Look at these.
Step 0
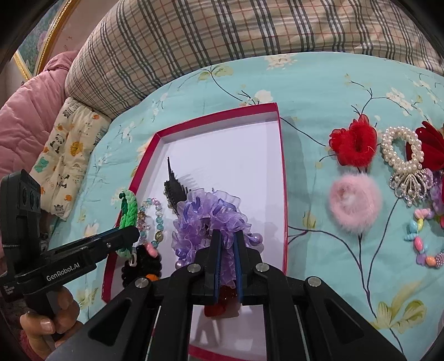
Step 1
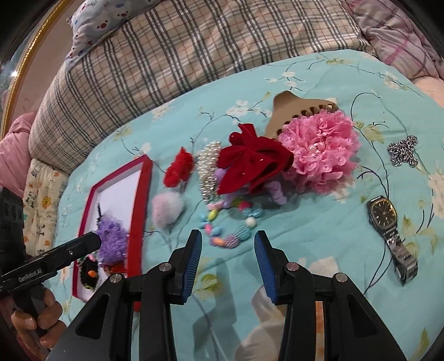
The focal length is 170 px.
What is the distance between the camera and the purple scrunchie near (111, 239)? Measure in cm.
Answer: 21.2
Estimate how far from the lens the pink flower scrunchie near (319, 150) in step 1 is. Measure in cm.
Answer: 12.9
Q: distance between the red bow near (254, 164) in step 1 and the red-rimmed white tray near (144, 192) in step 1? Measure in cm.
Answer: 21.2
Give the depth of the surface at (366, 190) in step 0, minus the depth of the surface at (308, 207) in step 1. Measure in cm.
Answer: -4.7
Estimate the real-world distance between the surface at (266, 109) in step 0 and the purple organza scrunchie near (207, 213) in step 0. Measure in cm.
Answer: 17.0
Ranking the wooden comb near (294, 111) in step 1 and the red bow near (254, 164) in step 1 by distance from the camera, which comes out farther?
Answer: wooden comb
